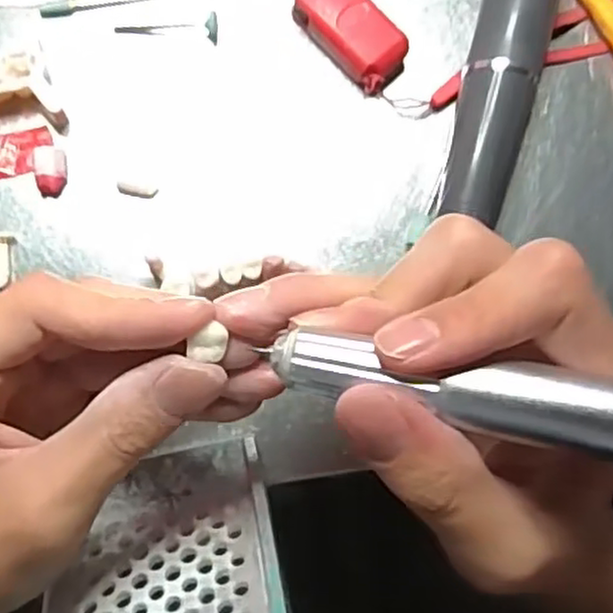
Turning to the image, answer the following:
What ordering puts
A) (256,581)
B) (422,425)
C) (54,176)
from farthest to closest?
(54,176) → (256,581) → (422,425)

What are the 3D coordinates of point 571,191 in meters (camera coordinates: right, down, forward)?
(0.099, -0.044, 0.265)

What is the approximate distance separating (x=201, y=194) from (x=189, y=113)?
0.03 metres

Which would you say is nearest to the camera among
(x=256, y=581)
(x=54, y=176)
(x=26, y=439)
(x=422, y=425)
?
(x=422, y=425)

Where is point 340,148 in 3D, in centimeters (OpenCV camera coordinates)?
(1.2, -6.1, 26.5)

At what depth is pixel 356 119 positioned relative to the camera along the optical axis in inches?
10.44

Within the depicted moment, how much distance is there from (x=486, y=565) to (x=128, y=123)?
0.19 metres

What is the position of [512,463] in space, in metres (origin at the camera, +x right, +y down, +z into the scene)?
(0.051, 0.039, 0.180)

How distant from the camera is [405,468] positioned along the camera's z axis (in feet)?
0.53

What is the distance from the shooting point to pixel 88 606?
0.21 meters

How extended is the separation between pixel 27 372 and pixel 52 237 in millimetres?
73

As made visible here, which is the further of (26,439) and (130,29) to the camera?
(130,29)

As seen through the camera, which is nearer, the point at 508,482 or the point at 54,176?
the point at 508,482

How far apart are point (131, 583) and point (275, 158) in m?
0.15

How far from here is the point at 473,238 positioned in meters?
0.17

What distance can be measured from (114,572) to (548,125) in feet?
0.72

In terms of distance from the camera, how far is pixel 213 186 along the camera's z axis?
0.26 m

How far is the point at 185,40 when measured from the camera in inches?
10.26

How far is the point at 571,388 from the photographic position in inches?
6.40

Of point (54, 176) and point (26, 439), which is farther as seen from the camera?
point (54, 176)

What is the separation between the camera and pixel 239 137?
0.26 metres

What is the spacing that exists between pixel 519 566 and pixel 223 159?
170 millimetres

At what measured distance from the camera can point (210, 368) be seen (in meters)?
0.18
